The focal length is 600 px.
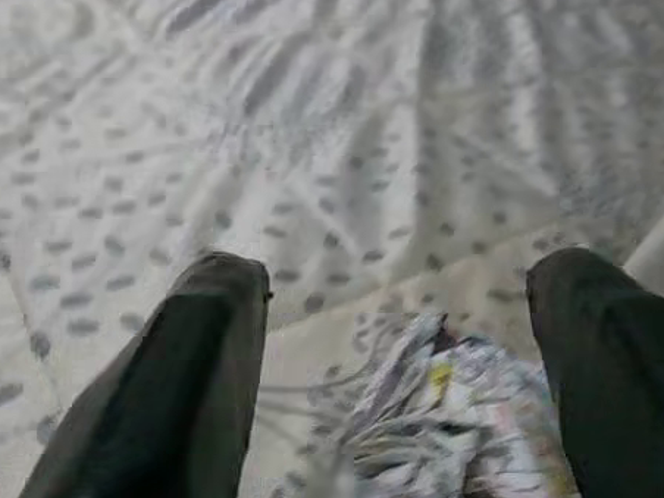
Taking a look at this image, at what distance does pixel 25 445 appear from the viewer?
144mm

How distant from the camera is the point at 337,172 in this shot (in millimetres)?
245

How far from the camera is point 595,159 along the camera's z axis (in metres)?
0.283

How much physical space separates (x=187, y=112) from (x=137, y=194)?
0.212 feet

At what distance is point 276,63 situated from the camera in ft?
1.043

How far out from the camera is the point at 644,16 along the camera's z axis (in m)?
0.480

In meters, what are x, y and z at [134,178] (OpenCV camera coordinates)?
(-0.074, -0.026, 0.227)

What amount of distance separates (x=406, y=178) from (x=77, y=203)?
12.7 cm

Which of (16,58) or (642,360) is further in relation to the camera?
(16,58)

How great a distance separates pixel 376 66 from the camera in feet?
1.086

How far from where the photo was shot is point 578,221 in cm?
24.1

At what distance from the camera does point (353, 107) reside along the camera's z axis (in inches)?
11.45

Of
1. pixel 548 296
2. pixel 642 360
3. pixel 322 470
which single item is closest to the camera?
pixel 642 360

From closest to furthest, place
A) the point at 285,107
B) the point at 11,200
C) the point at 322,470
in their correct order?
the point at 322,470, the point at 11,200, the point at 285,107

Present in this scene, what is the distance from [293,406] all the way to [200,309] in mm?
90

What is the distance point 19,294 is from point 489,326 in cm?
14.2

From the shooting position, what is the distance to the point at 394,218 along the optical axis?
22.6 centimetres

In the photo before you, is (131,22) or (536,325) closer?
(536,325)

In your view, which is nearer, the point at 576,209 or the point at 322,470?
the point at 322,470

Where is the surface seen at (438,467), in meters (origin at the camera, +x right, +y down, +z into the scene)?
(0.026, 0.054, 0.147)

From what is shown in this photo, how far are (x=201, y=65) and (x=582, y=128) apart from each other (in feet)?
0.659

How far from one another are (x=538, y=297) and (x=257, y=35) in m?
0.284

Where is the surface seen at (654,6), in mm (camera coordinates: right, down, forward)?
(284, -213, 508)
